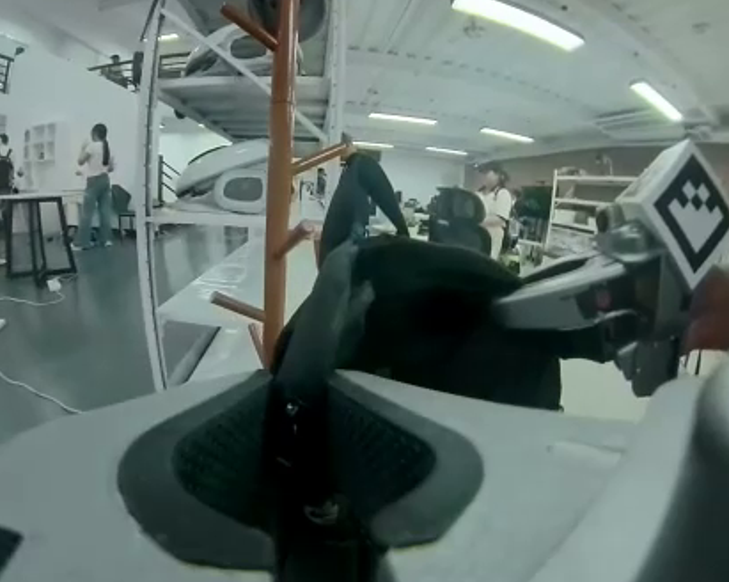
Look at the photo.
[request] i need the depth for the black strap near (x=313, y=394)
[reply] around 10.9 cm
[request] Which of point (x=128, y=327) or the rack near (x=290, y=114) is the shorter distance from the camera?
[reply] the rack near (x=290, y=114)
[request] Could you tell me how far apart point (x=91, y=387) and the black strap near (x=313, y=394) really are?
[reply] around 133.0 cm
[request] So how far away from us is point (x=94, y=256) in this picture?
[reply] around 203.0 cm
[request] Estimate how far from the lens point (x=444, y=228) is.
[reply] around 135.8 cm
